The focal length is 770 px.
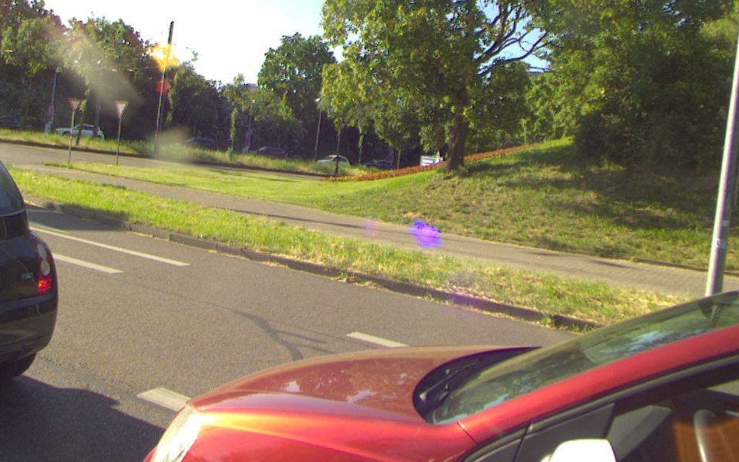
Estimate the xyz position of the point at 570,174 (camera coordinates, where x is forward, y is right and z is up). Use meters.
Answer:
(22.38, 5.52, 1.56)

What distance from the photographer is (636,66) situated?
76.7 ft

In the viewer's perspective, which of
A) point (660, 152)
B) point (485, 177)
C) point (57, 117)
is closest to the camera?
point (660, 152)

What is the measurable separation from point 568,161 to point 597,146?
902mm

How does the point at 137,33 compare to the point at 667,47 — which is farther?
the point at 137,33

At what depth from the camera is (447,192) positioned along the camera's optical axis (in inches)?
904

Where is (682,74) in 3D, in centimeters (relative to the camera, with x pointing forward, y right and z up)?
(2131, 815, 403)

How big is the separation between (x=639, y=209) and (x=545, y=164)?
475 cm

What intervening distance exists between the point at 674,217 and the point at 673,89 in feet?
12.1

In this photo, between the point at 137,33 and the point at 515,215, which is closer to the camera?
the point at 515,215

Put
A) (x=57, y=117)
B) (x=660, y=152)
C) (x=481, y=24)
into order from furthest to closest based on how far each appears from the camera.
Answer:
(x=57, y=117) → (x=660, y=152) → (x=481, y=24)

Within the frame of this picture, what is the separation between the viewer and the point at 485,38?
19869 millimetres

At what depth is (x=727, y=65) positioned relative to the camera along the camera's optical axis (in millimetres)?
21526

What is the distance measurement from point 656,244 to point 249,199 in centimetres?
1240

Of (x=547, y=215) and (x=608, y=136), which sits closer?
(x=547, y=215)

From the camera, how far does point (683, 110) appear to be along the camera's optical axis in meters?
21.1

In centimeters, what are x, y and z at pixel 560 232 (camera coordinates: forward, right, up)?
(1835, 427, 1)

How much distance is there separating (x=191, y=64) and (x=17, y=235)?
60254 millimetres

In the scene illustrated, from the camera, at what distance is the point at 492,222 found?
19418 mm

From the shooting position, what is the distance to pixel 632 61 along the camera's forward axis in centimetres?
2348

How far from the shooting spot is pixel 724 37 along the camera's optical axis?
72.0 ft

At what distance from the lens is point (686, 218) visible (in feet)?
61.1

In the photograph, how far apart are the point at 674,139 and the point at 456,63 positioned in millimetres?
5882
